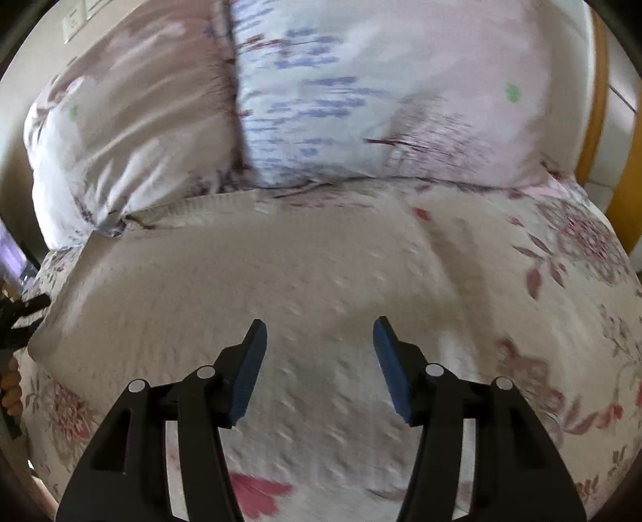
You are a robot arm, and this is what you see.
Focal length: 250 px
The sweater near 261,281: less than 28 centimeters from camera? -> Yes
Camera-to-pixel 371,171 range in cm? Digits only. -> 25.6
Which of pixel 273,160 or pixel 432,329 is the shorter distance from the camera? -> pixel 432,329
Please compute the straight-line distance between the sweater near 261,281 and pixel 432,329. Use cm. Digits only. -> 13.2
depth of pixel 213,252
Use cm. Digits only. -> 22.4
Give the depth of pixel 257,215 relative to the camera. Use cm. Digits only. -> 24.4
